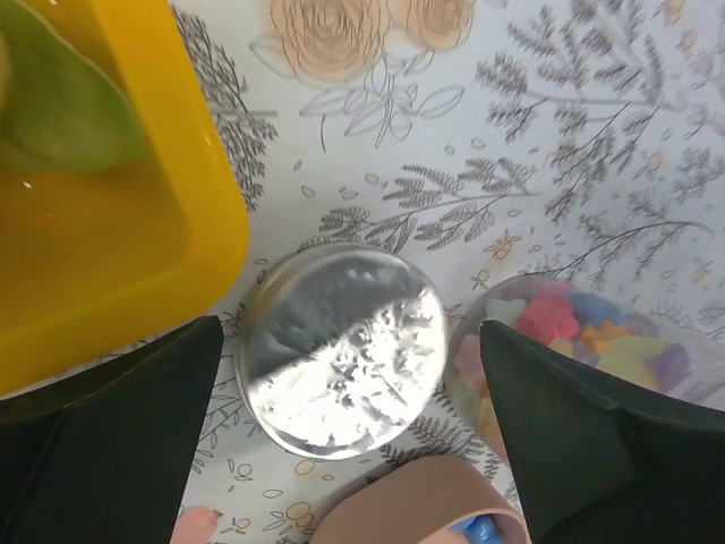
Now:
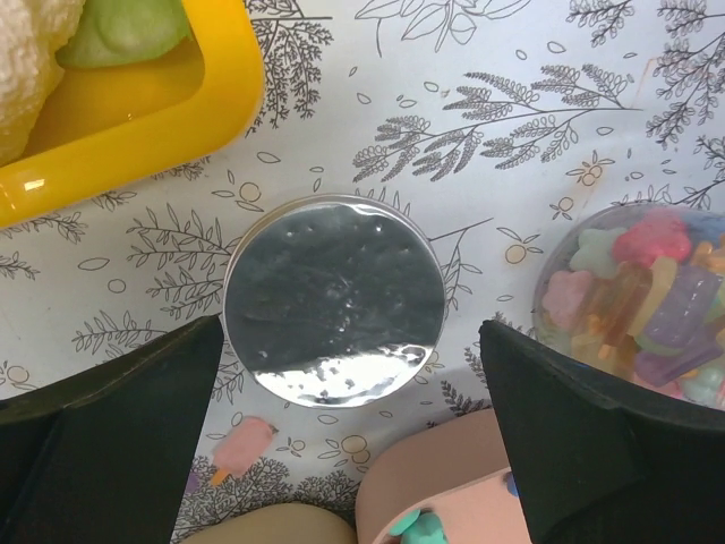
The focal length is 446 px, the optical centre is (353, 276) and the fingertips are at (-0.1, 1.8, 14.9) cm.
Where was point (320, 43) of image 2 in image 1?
[264, 138]
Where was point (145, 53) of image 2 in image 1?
[77, 165]
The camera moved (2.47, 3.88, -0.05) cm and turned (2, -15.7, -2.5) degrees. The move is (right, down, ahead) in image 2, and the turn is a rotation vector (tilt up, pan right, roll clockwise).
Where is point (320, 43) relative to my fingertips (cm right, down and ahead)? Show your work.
Same point in image 1: (264, 138)
Lens distortion: small
Without the rotation = (264, 138) rotated by (-2, 15.7, 2.5) degrees = (393, 156)
Parallax in y = 156 - 43 = 113 px
Pixels from centre = 156 - 276 = -120 px
Depth = (focal length * move down - pixels from centre * move ahead) / parallax = (446 * 3.88 - (-120) * (-0.05)) / 113 = (1730.48 - 6) / 113 = 1724.48 / 113 = 15.3 cm
Right of the camera = (x - centre x) * depth / focal length = (320 - 353) * 15.3 / 446 = -1.1 cm
Down from the camera = (y - centre y) * depth / focal length = (43 - 276) * 15.3 / 446 = -8.0 cm
Offset = (right, down, depth) - fingertips = (-1.1, -8.0, 15.3) - (-0.1, 1.8, 14.9) = (-1.0, -9.8, 0.4) cm
Would closing now pinch that exact spot? no
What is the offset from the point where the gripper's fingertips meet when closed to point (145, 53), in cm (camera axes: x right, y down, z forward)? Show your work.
Same point in image 1: (77, 165)
Lens distortion: small
Without the rotation = (77, 165) rotated by (-2, 15.7, 2.5) degrees = (230, 185)
Parallax in y = 185 - 53 = 132 px
Pixels from centre = 185 - 276 = -91 px
Depth = (focal length * move down - pixels from centre * move ahead) / parallax = (446 * 3.88 - (-91) * (-0.05)) / 132 = (1730.48 - 4.55) / 132 = 1725.93 / 132 = 13.1 cm
Right of the camera = (x - centre x) * depth / focal length = (145 - 353) * 13.1 / 446 = -6.1 cm
Down from the camera = (y - centre y) * depth / focal length = (53 - 276) * 13.1 / 446 = -6.5 cm
Offset = (right, down, depth) - fingertips = (-6.1, -6.5, 13.1) - (-0.1, 1.8, 14.9) = (-6.0, -8.3, -1.8) cm
Would closing now pinch that exact spot? no
